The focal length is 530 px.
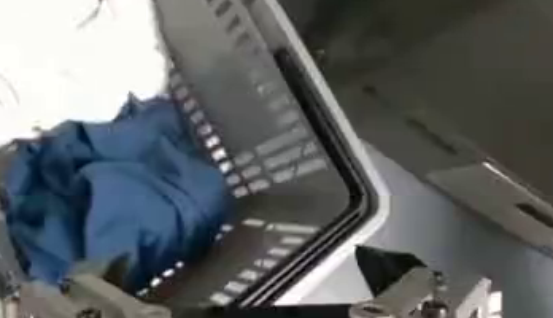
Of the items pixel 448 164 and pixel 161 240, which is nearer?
pixel 161 240

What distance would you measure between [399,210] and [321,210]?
0.303 meters

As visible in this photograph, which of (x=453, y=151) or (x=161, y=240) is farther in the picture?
(x=453, y=151)

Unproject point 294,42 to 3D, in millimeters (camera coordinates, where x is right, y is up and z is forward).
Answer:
(14, 96, 432)

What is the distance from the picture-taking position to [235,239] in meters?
0.533

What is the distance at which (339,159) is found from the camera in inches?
17.66

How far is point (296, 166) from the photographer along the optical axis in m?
0.493

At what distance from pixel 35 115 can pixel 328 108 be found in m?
0.283

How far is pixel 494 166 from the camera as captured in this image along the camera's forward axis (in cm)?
65.4

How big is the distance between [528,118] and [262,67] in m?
0.279

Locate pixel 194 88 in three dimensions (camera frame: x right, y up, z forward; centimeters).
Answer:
(-8.9, 7.6, 55.8)

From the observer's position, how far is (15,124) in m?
0.487

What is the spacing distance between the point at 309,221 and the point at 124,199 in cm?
16.4

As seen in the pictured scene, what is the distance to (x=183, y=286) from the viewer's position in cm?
47.8

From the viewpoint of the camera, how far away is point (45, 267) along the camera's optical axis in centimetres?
45.7

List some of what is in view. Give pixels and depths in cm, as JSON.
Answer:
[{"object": "blue cloth", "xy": [113, 197], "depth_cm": 44.8}, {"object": "white cloth", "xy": [42, 38], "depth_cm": 48.5}]

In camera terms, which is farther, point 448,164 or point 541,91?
point 448,164

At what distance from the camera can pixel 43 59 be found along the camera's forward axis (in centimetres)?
48.4
